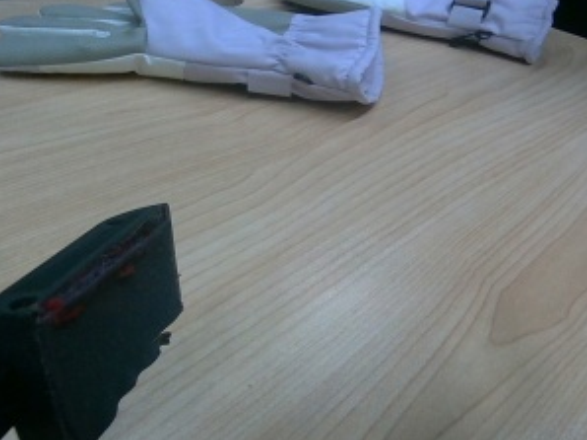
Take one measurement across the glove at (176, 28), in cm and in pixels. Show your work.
Physical size ≈ 23.6 cm
Endpoints: (31, 15), (381, 48)
Size in pixels = √((381 - 31)² + (48 - 15)²) = 352 px
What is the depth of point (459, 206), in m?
0.204
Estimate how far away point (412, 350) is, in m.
0.142
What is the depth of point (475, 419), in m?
0.126
